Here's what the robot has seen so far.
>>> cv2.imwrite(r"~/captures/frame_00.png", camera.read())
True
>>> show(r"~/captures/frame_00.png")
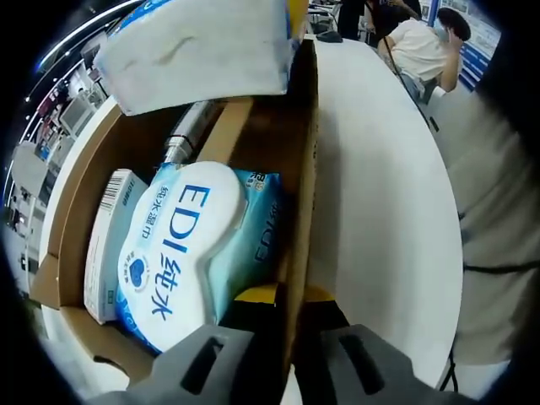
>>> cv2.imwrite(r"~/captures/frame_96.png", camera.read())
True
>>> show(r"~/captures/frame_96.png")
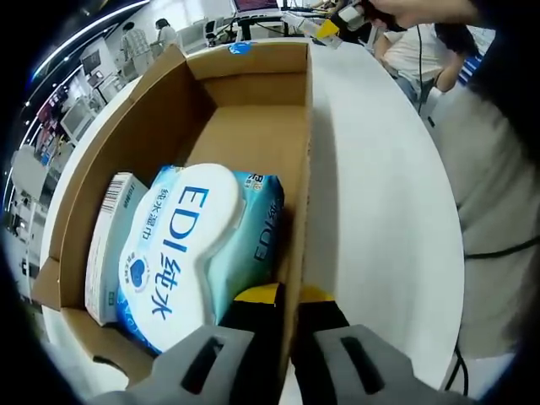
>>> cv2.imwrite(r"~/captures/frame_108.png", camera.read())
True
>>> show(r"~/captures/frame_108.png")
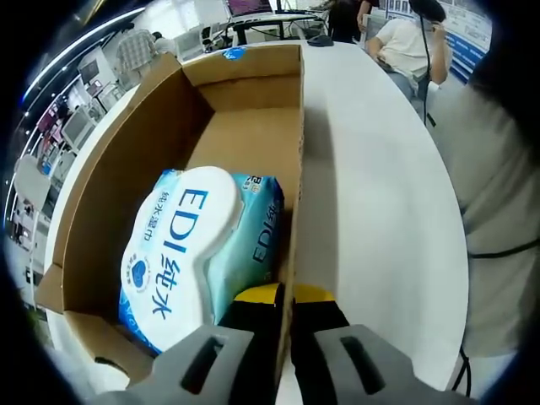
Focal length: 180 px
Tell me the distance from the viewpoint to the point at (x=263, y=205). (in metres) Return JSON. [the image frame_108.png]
{"result_m": 0.102}
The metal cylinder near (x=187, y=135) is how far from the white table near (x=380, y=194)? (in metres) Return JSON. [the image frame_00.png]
{"result_m": 0.197}
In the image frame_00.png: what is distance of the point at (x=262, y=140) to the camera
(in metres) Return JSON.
{"result_m": 0.174}
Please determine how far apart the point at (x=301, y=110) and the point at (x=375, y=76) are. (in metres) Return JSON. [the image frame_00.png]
{"result_m": 0.227}
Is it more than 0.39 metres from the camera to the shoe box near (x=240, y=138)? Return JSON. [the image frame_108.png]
{"result": false}
